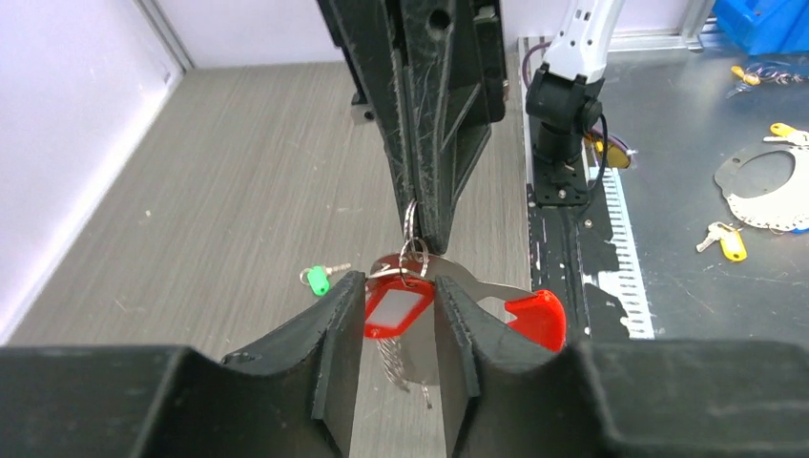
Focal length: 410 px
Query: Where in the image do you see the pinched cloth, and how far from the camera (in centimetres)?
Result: Not found
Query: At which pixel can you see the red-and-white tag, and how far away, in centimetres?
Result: (393, 311), 16.5 cm
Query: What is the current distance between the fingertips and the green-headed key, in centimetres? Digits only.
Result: 41.2
